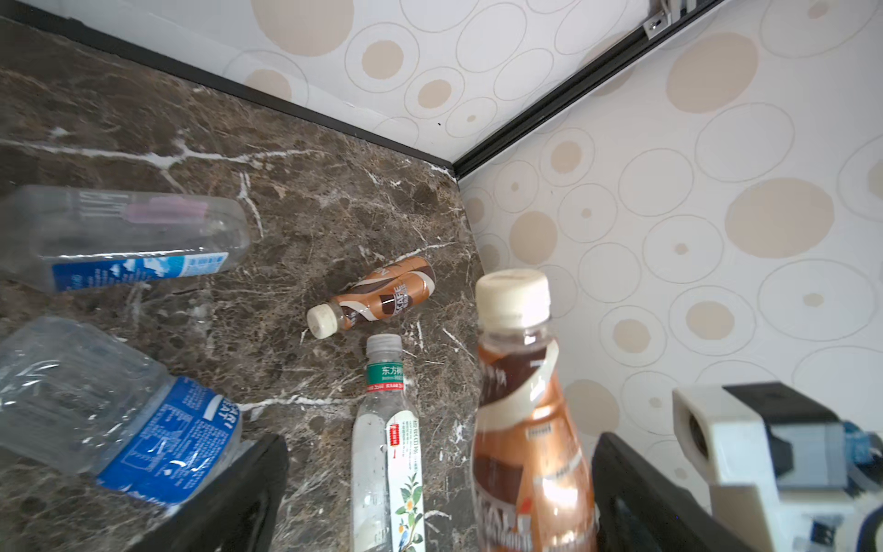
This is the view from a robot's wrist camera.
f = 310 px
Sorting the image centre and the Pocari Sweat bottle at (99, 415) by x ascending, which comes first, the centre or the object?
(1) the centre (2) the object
2
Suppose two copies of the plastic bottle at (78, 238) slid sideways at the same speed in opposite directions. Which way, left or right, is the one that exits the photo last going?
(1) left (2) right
2
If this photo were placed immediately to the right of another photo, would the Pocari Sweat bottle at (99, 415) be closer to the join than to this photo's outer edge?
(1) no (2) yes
2
